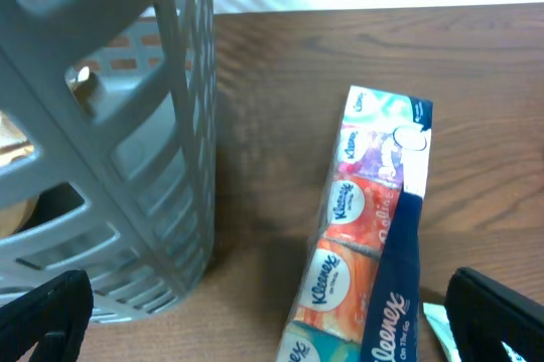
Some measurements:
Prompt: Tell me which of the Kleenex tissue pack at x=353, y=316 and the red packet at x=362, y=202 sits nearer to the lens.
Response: Kleenex tissue pack

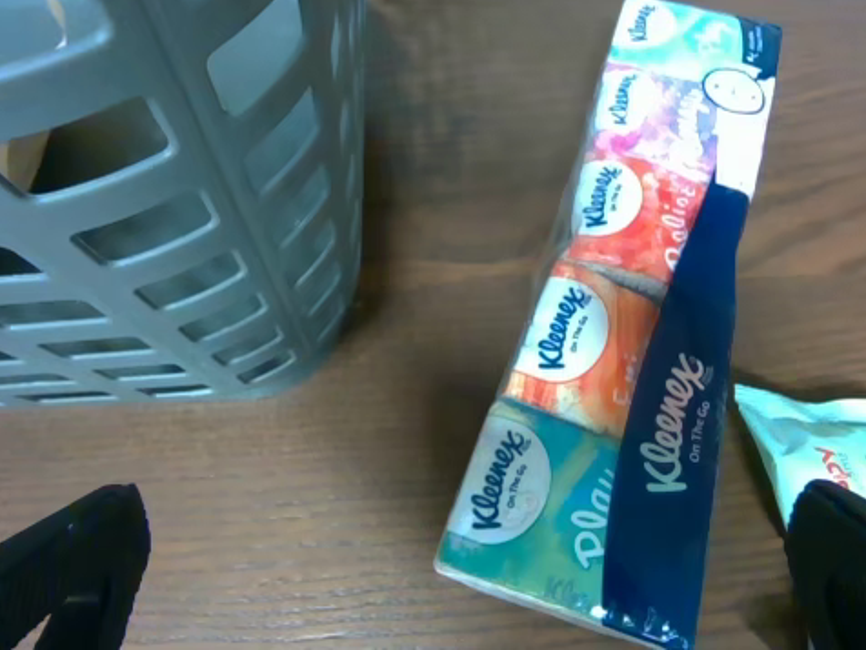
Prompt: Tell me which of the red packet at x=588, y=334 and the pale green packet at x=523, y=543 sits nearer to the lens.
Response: pale green packet

